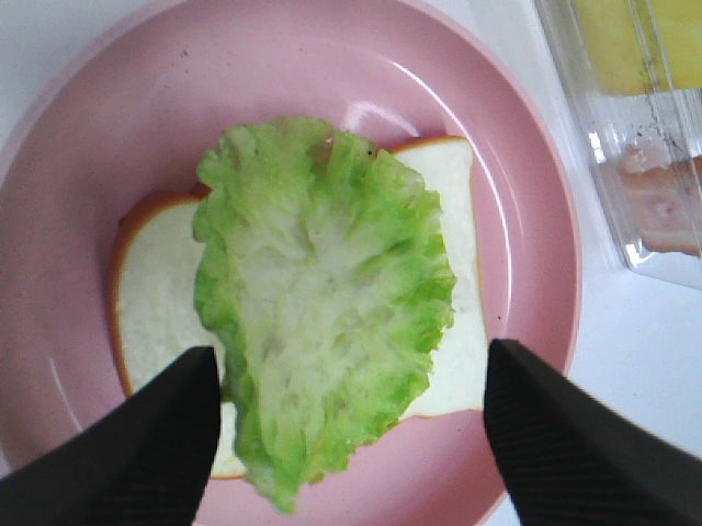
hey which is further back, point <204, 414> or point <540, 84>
point <540, 84>
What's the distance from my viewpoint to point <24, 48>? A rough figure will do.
16 cm
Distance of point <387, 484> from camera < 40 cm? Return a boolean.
true
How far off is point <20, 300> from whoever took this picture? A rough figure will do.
15 cm
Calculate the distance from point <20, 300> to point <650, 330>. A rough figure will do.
29 cm
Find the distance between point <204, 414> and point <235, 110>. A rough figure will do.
11 cm
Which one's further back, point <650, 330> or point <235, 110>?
point <650, 330>
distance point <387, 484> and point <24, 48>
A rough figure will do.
20 cm
